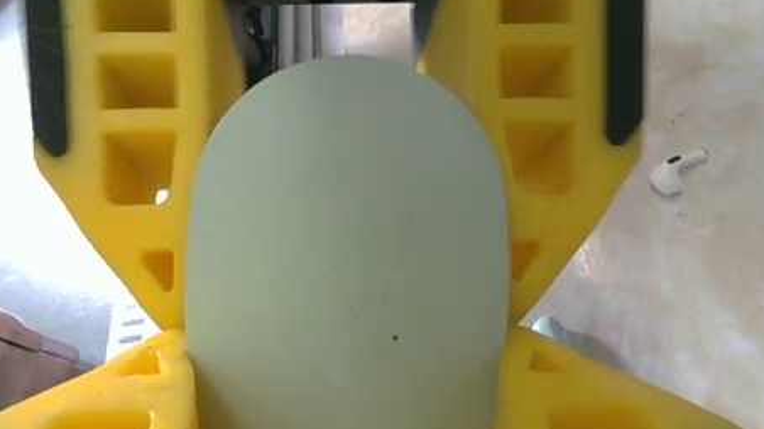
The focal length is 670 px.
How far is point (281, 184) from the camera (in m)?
0.080
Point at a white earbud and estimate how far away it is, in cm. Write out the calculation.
Location: (678, 168)
Edge pixels: (656, 191), (698, 149)
Size in pixels = √((698 - 656)² + (191 - 149)²) = 59 px
Physical size ≈ 3.2 cm
Depth = focal length · physical size / size in pixels = 670 · 3.2 / 59 = 36.3 cm
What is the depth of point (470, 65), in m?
0.095
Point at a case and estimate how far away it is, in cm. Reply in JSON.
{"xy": [349, 303], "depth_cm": 7.9}
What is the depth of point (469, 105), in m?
0.096
